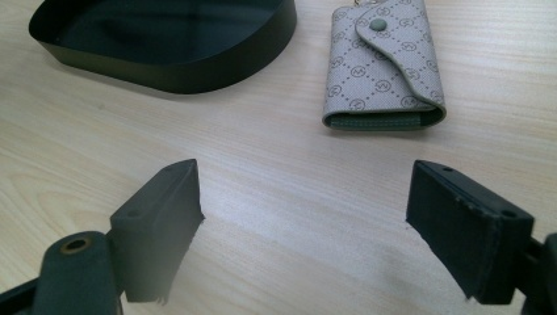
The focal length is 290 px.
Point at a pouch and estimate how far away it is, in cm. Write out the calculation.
Position in the image: (384, 62)
Opposite edges: (329, 64), (436, 64)
Size in the image = 436 - 329 = 107 px
Real size ≈ 6.1 cm
Depth = focal length * real size / size in the image = 290 * 6.1 / 107 = 16.5 cm
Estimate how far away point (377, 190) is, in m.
0.150
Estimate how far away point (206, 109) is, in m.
0.209
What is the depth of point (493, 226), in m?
0.062
